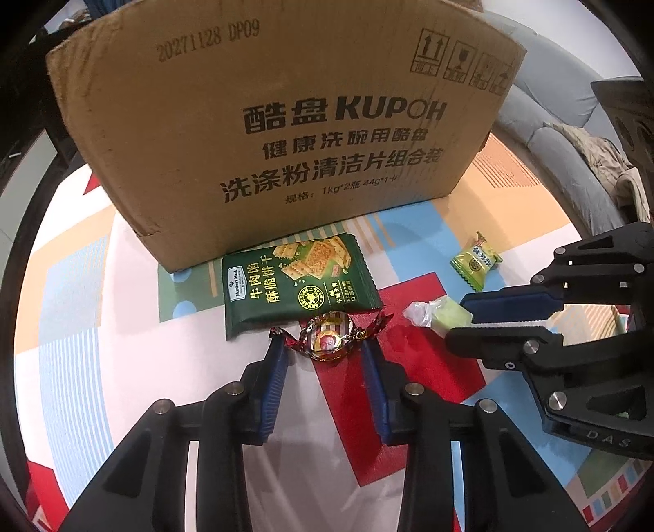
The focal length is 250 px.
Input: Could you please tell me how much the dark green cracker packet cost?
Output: I can't tell the packet's price from this photo.
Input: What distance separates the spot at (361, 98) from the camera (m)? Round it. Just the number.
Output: 0.09
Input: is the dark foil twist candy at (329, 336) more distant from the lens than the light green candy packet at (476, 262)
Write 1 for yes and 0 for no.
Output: 0
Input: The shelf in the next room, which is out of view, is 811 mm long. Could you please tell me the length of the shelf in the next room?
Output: The shelf in the next room is 811 mm long.
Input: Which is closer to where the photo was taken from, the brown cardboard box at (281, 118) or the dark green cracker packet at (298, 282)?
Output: brown cardboard box
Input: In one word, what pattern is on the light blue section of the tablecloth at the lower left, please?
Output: Stripes
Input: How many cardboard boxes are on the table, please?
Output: One cardboard box
